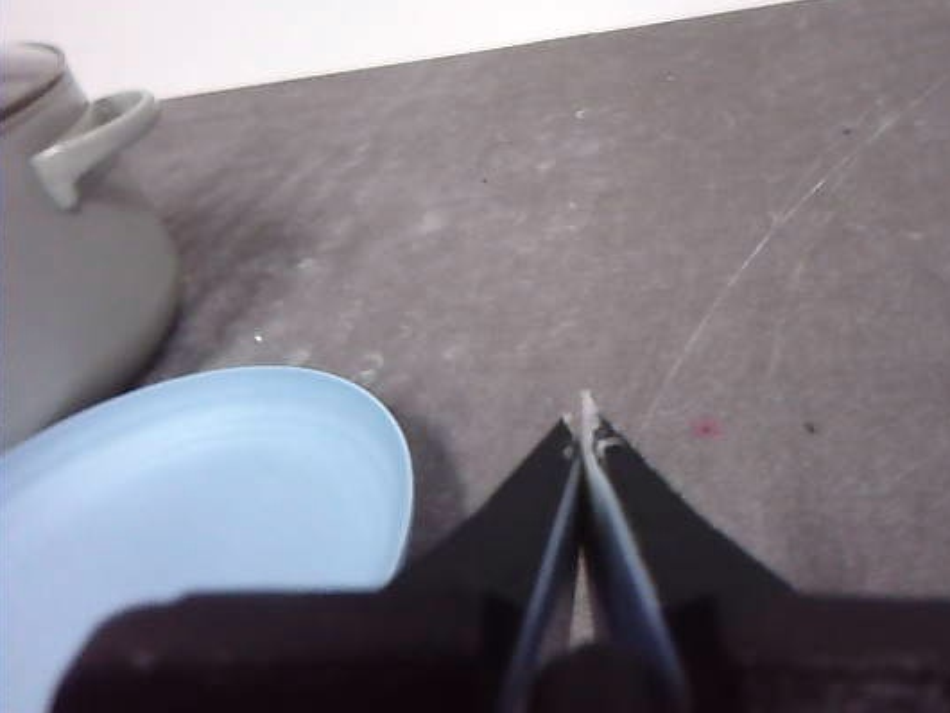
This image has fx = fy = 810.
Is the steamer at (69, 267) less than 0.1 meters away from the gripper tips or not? no
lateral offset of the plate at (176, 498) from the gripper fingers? left by 0.155 meters
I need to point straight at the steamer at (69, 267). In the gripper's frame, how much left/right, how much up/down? left by 0.211 meters; down by 0.043 meters
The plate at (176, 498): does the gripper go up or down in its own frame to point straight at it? down
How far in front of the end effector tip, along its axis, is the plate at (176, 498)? 0.143 meters
